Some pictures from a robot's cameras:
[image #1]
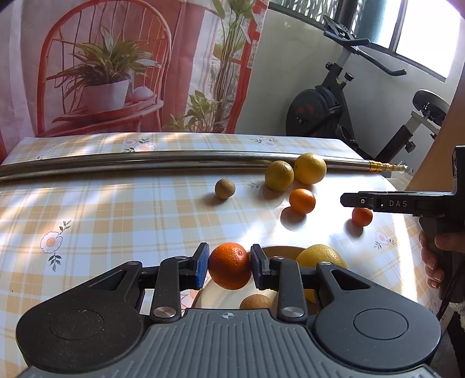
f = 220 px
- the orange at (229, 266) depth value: 13 centimeters
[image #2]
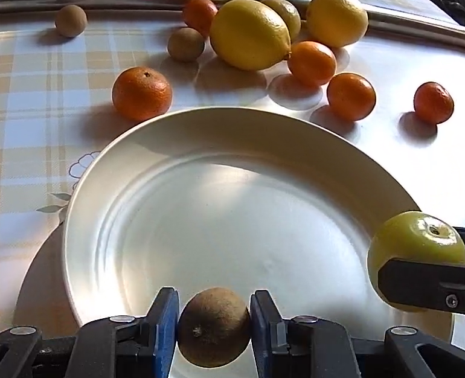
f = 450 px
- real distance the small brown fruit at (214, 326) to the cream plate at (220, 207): 12 centimeters
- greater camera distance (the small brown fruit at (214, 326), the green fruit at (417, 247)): the green fruit
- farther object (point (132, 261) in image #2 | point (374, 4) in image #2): point (374, 4) in image #2
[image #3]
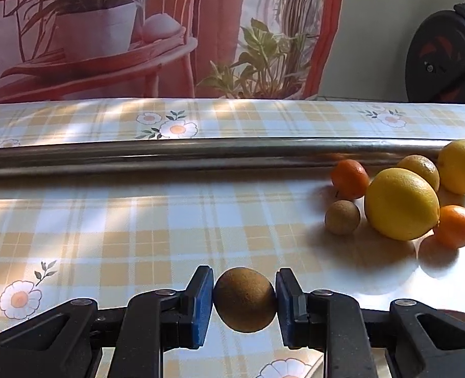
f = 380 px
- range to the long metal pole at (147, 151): 31 centimeters
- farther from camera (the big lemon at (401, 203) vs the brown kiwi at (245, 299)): the big lemon
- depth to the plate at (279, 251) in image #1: 22 centimeters
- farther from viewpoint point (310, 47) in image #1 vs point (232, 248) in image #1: point (310, 47) in image #1
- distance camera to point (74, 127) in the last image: 38 centimeters
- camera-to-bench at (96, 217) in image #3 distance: 28 centimeters
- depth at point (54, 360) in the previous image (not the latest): 9 centimeters
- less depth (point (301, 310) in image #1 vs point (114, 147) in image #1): point (301, 310) in image #1
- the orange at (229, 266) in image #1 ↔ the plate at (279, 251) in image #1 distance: 10 centimeters
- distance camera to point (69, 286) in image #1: 16 centimeters
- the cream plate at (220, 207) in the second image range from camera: 25 centimeters
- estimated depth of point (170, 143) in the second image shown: 25 centimeters
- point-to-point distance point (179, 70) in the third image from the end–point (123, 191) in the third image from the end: 56 centimeters
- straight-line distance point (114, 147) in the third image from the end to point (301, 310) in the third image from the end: 39 centimeters
